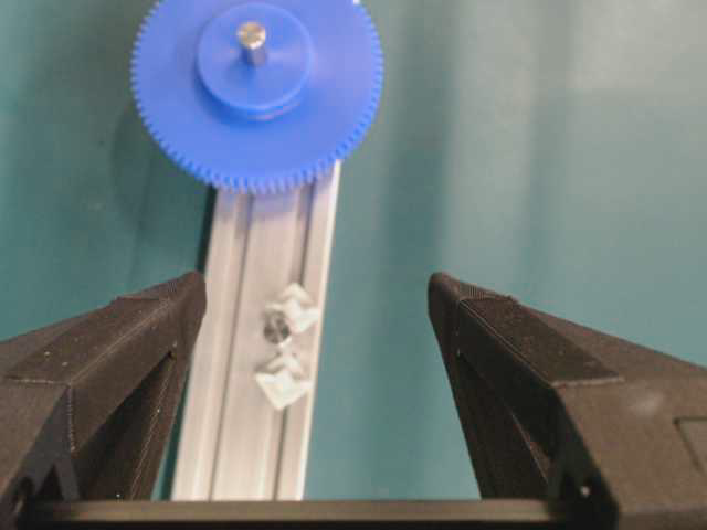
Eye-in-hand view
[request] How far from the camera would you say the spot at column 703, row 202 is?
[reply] About 15.1 in from the camera.
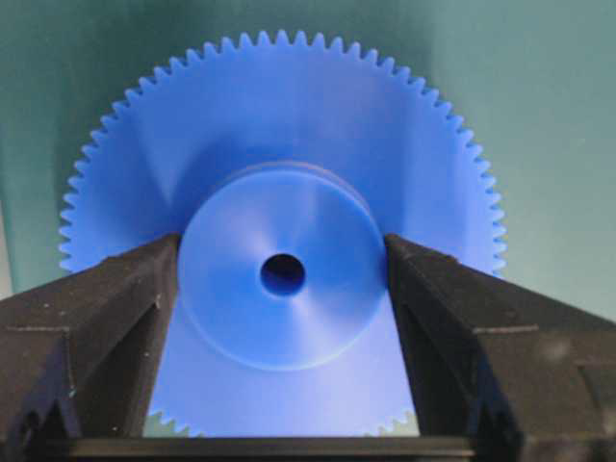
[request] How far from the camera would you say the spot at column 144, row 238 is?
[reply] About 6.5 in from the camera.
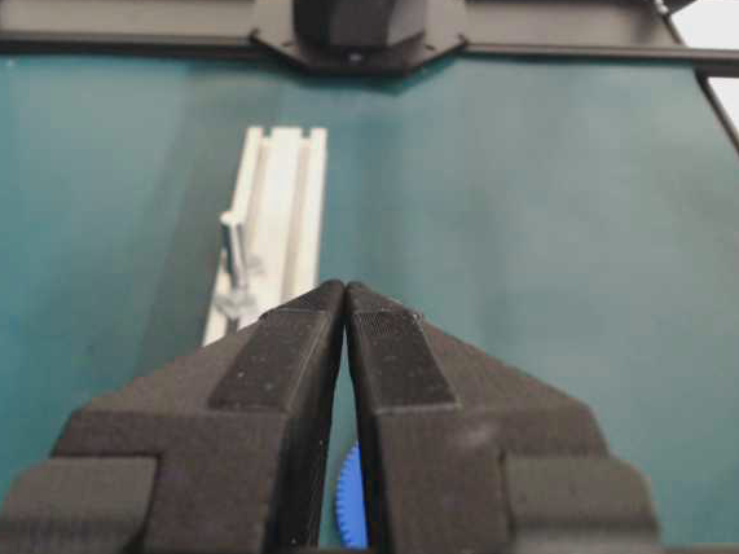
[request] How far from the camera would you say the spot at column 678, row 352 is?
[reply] About 16.8 in from the camera.
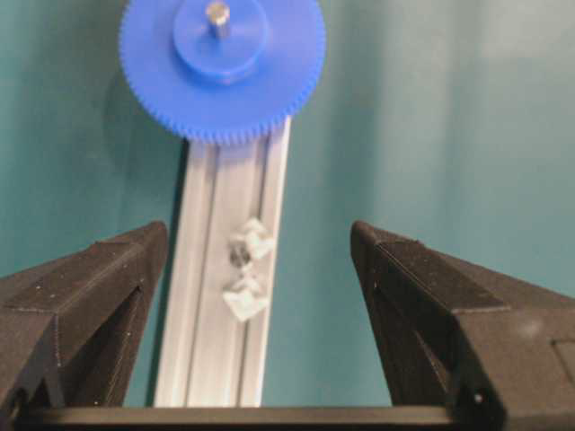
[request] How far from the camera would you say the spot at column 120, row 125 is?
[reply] About 15.5 in from the camera.
